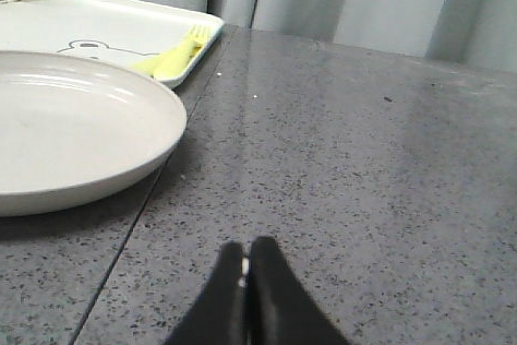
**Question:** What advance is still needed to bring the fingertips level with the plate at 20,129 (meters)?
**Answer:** 0.216 meters.

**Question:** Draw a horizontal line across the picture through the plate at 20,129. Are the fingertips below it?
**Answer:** Yes.

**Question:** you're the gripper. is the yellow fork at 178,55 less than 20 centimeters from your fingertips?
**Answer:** No.

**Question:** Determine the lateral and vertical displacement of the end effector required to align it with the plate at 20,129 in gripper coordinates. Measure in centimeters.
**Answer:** Left: 14.1 centimeters and down: 4.3 centimeters.

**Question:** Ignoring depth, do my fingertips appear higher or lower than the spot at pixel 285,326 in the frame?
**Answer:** Higher.

